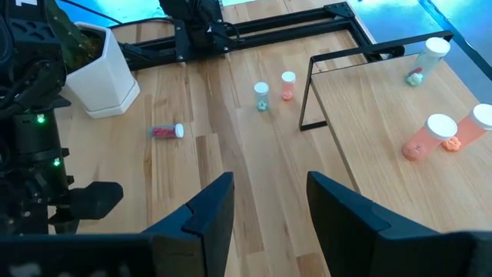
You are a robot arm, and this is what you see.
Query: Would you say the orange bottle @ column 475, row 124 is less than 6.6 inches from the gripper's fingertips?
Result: No
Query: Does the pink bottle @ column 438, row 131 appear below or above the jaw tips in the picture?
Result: Above
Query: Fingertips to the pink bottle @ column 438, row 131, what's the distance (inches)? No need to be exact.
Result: Approximately 9 inches
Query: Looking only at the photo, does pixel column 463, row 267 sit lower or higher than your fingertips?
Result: Lower
